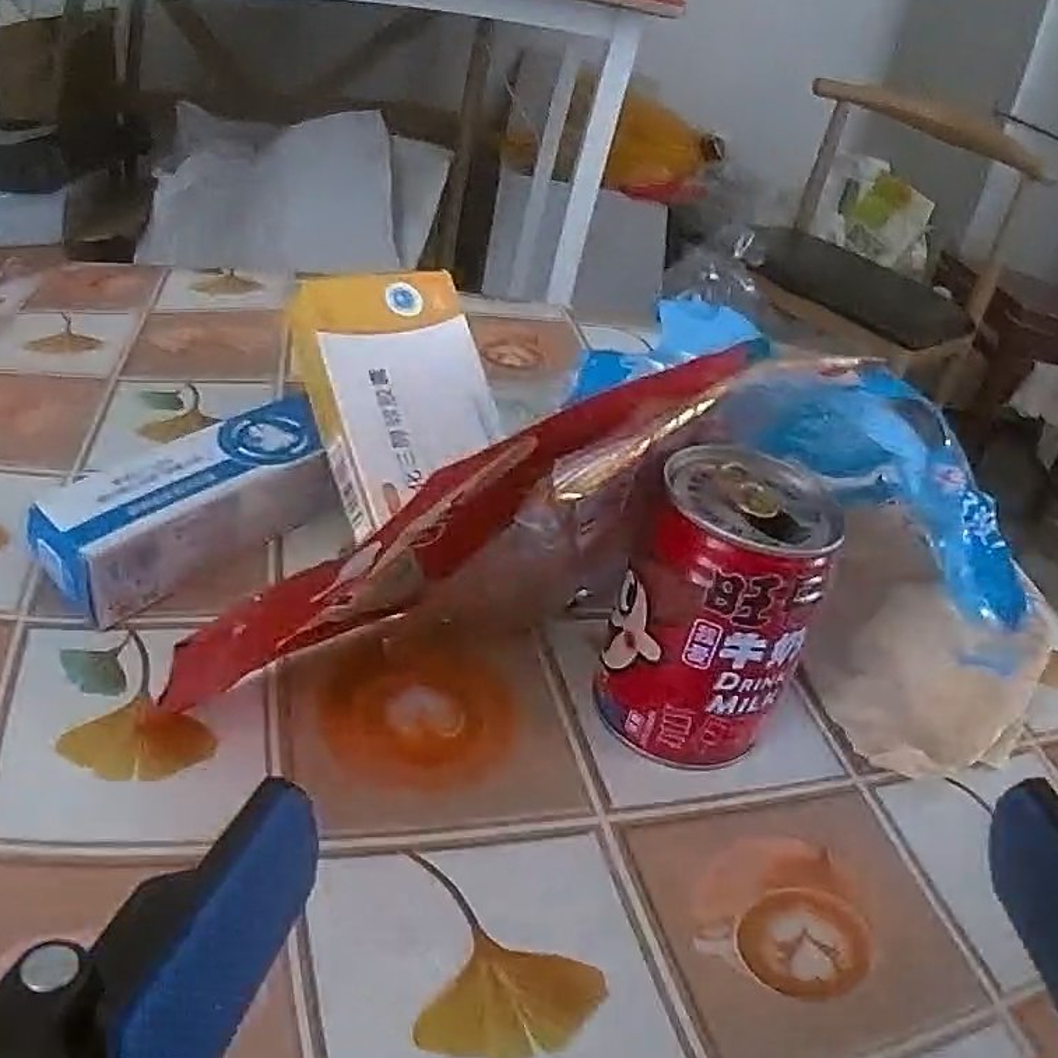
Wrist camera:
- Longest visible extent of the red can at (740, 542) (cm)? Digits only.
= 10.4
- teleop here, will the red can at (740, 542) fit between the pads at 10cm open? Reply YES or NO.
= YES.
